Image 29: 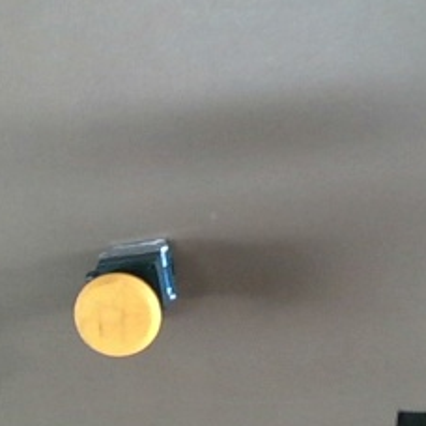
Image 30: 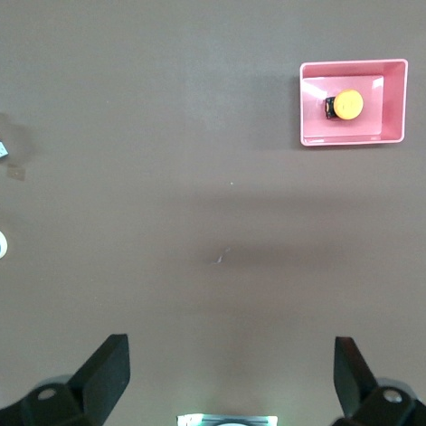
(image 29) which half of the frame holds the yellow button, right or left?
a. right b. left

b. left

